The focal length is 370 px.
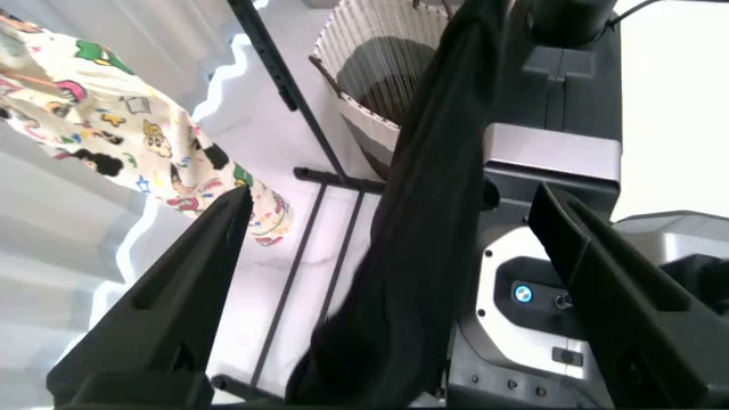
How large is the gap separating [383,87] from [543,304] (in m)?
1.06

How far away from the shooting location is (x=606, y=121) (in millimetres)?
415

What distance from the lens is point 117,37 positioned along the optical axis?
1199mm

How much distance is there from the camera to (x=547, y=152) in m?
0.41

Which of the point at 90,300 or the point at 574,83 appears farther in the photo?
the point at 90,300

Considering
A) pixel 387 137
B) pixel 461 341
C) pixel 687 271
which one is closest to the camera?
pixel 687 271

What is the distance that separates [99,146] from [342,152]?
39.56 inches

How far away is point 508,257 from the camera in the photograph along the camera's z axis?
38.1 cm

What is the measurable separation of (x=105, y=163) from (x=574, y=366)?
59.9 centimetres

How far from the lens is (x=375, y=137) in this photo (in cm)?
95.8

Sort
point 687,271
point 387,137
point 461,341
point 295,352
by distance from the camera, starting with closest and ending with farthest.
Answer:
point 687,271 < point 461,341 < point 387,137 < point 295,352

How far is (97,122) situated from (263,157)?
3.408 ft

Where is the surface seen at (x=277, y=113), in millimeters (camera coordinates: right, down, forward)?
(-353, -392, 1557)

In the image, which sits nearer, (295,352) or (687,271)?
(687,271)

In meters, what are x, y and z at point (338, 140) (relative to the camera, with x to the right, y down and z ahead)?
(-0.089, -0.258, 1.456)

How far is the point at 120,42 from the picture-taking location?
3.977 feet

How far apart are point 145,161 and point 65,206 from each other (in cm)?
92.6

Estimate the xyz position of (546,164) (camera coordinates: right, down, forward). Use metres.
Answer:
(0.201, -0.046, 0.403)

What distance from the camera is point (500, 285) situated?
0.38 m

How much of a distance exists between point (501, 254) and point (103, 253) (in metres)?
1.44

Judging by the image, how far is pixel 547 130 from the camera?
42.0 centimetres

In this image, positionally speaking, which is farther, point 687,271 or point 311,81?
point 311,81

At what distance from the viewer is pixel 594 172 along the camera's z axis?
0.39 metres
